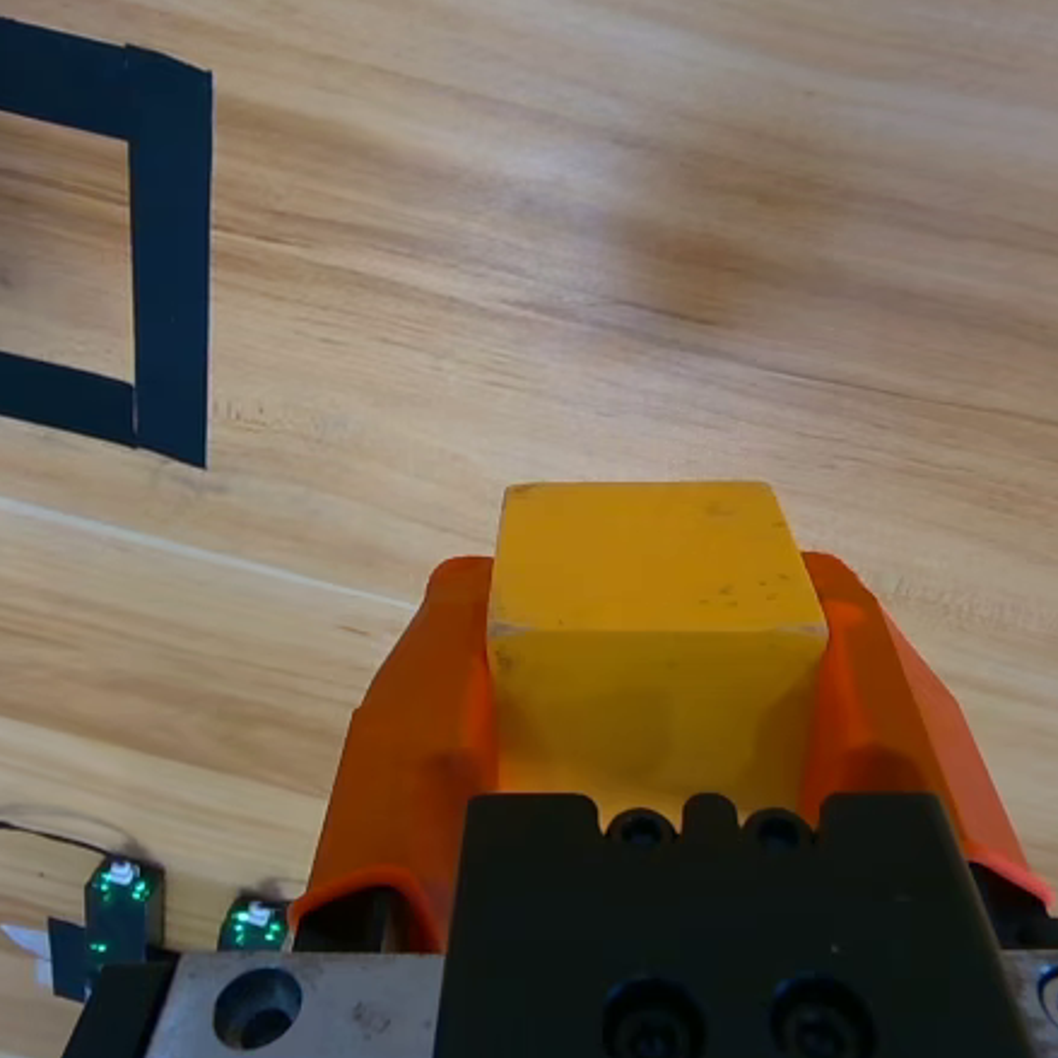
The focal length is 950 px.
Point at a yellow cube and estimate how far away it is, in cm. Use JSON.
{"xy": [651, 615], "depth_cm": 12.0}
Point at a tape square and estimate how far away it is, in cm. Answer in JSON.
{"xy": [172, 254], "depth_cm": 23.0}
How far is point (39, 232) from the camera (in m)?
0.231
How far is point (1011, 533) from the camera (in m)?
0.242
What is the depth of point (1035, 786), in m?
0.284
